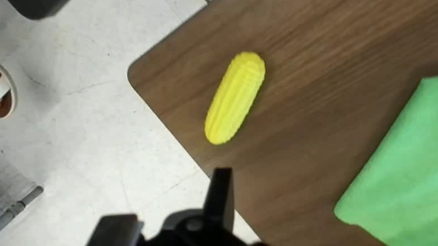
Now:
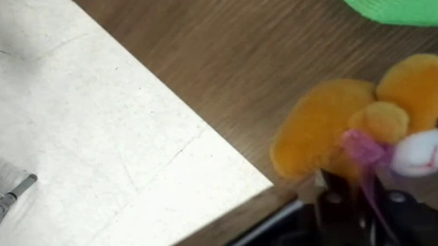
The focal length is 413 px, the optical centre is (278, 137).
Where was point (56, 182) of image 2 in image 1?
[60, 196]
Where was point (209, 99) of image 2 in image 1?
[249, 213]
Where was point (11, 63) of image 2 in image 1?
[44, 94]
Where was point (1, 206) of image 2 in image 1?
[12, 212]
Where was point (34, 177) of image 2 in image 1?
[40, 189]
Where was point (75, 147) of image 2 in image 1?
[84, 169]
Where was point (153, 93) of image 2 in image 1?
[162, 136]
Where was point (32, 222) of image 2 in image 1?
[29, 228]
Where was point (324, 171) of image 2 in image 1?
moved
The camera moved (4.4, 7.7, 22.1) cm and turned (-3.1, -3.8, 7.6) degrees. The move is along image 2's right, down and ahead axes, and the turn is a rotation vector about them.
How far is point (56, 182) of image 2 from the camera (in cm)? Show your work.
In image 1: (60, 196)
Lens distortion: small
With the camera's turn undone = (60, 196) rotated by (3.1, 3.8, -7.6) degrees = (103, 197)
Disparity in x = 103 - 56 = 47 px
Pixels from centre = 103 - 278 = -175 px
Depth = (focal length × move right - pixels from centre × move ahead) / disparity = (413 × 4.4 - (-175) × 22.1) / 47 = (1817.2 - (-3867.5)) / 47 = 5684.7 / 47 = 121.0 cm
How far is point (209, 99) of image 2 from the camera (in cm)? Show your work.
In image 1: (249, 213)
Lens distortion: small
With the camera's turn undone = (249, 213) rotated by (3.1, 3.8, -7.6) degrees = (285, 191)
Disparity in y = 191 - 99 = 92 px
Pixels from centre = 191 - 137 = 54 px
Depth = (focal length × move down - pixels from centre × move ahead) / disparity = (413 × 7.7 - 54 × 22.1) / 92 = (3180.1 - 1193.4) / 92 = 1986.7 / 92 = 21.6 cm
